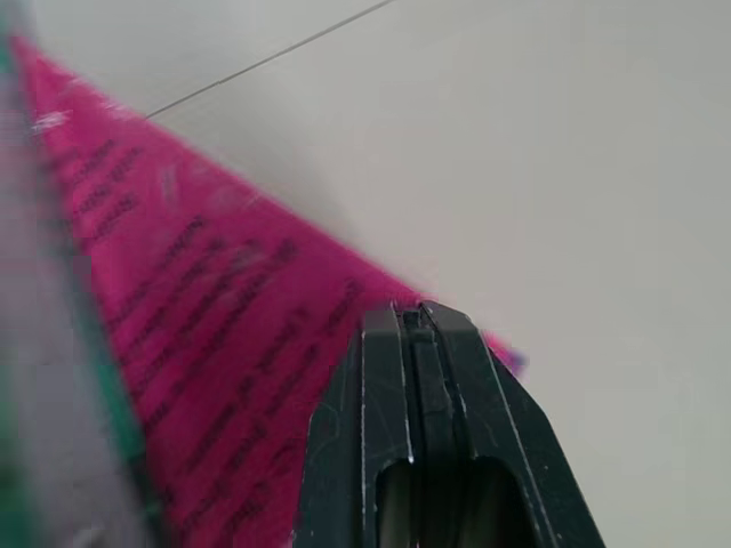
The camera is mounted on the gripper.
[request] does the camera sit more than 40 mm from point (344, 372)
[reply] yes
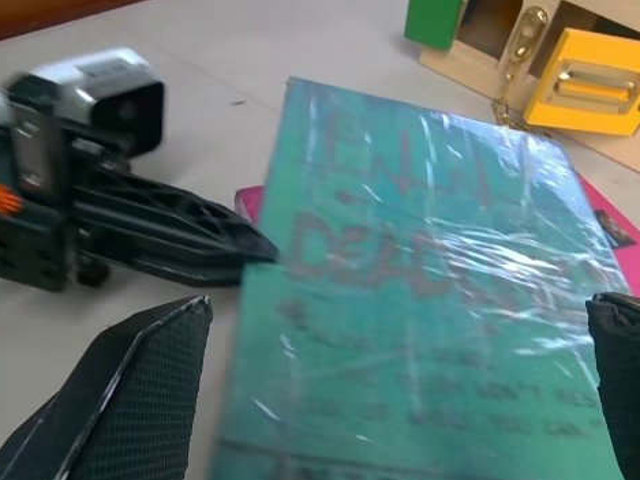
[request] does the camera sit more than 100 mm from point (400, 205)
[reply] yes
